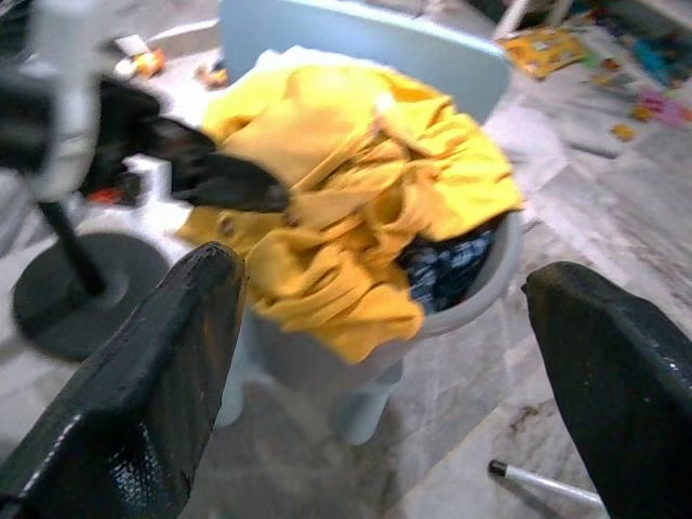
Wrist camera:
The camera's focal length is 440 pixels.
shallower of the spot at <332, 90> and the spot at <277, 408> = The spot at <332, 90>
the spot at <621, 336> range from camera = 0.069 m
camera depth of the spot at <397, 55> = 0.542 m
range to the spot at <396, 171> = 0.334 m
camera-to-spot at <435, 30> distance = 0.530 m
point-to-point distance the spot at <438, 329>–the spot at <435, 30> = 0.372 m
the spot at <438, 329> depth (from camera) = 0.372 m
